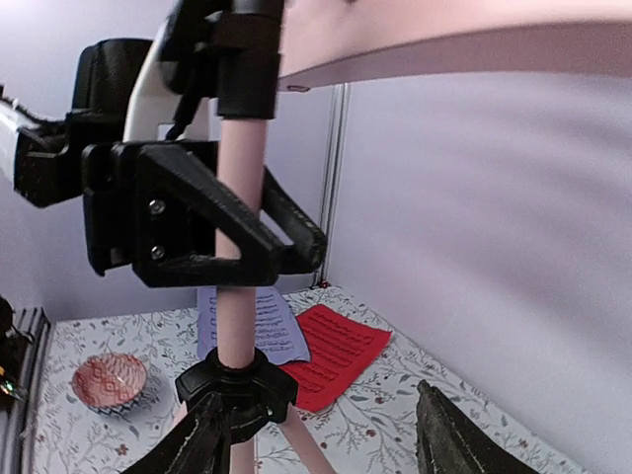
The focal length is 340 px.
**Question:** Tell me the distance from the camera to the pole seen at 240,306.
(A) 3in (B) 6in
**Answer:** (B) 6in

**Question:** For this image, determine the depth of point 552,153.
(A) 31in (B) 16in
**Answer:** (B) 16in

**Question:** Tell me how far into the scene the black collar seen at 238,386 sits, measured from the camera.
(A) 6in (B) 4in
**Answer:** (A) 6in

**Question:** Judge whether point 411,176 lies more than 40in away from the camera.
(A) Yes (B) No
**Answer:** (B) No

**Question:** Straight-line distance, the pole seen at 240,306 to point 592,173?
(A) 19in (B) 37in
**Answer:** (A) 19in

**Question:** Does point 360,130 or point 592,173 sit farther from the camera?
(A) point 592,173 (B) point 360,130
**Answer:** (B) point 360,130

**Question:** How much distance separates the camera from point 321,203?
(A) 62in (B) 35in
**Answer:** (B) 35in

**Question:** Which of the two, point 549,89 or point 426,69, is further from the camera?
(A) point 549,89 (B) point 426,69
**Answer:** (A) point 549,89

